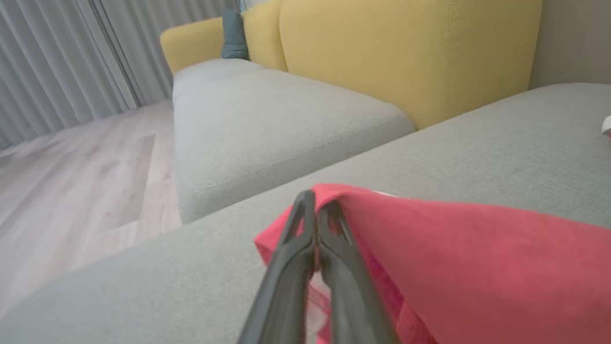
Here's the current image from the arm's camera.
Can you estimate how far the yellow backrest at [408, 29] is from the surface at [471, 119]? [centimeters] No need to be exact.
~29 centimeters
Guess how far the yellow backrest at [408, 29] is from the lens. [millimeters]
~643 millimeters
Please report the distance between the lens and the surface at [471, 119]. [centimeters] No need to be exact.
~48 centimeters
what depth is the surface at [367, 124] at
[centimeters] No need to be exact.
~64 centimeters
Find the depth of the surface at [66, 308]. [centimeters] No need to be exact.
~30 centimeters
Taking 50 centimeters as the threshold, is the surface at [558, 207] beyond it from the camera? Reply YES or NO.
NO
